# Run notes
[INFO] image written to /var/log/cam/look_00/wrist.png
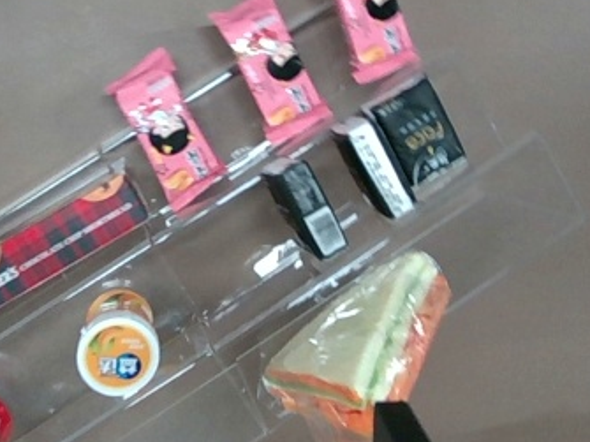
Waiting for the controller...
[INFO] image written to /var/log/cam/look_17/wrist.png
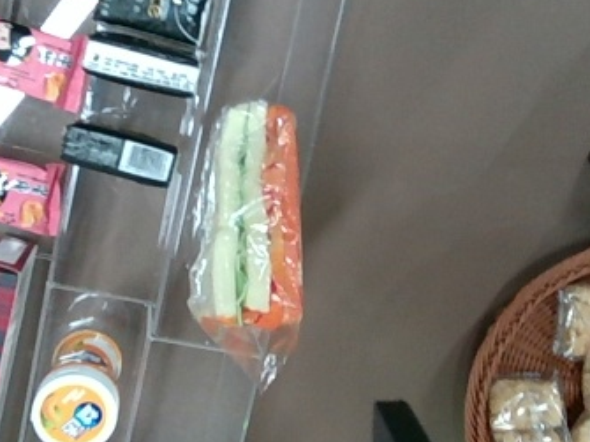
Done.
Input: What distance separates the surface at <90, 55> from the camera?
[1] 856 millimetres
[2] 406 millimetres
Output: [2]
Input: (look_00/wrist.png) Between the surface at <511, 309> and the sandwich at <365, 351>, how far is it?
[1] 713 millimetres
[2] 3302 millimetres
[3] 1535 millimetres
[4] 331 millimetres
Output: [4]
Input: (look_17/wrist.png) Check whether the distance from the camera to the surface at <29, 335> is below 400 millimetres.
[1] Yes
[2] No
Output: [2]
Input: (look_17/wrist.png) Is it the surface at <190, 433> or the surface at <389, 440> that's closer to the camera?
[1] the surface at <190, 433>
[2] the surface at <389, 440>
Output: [2]
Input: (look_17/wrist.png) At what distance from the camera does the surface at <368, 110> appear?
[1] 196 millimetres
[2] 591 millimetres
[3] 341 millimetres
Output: [2]
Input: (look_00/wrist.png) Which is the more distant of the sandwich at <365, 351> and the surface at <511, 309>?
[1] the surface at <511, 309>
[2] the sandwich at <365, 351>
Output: [1]
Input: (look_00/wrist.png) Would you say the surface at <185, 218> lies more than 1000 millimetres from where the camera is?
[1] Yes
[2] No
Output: [2]
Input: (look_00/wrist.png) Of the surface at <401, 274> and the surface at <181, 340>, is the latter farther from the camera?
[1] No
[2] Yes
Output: [2]
